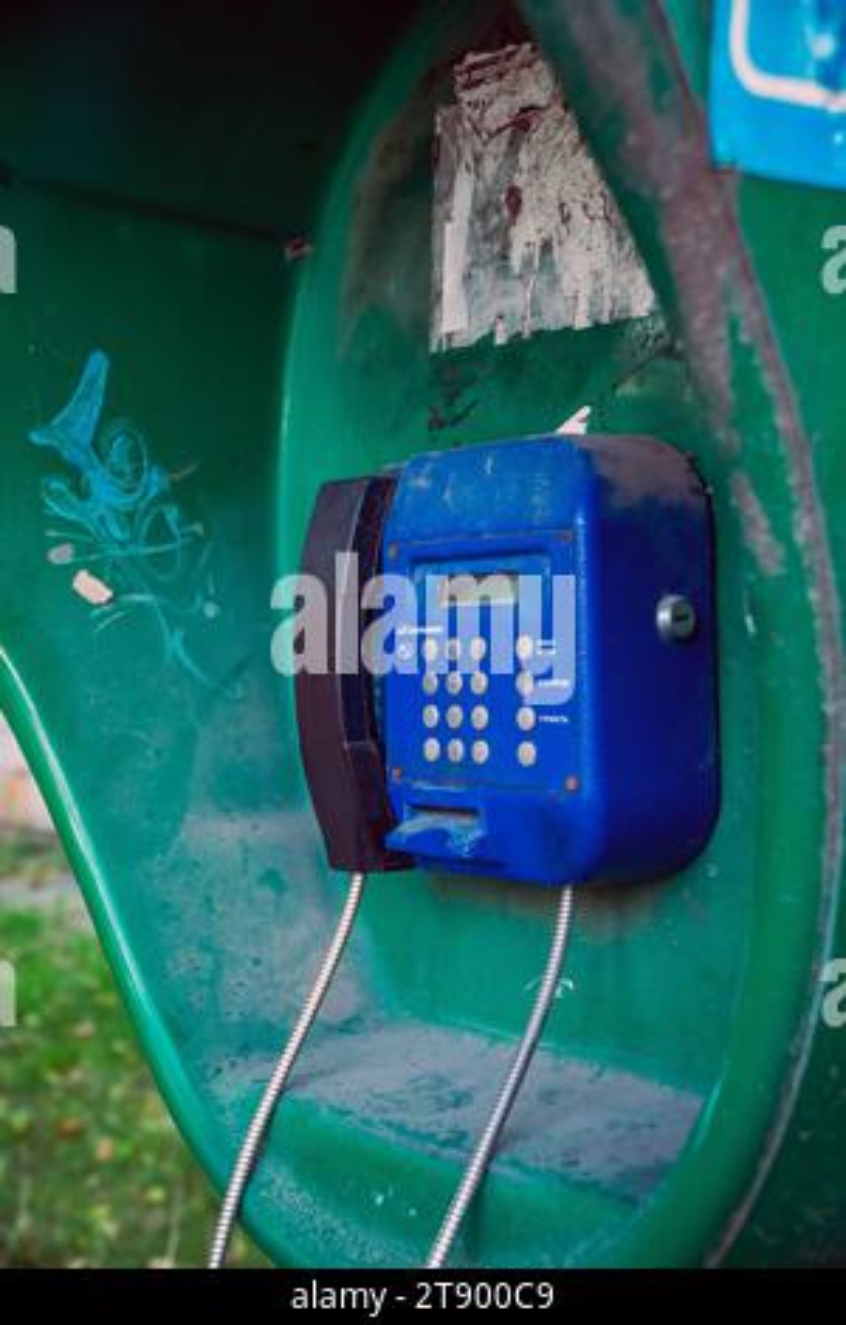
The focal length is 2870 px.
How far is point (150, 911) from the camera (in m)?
1.937
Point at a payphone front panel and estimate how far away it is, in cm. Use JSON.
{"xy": [554, 658], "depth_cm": 165.6}
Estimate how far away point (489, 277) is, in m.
1.894
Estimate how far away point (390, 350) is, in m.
1.989
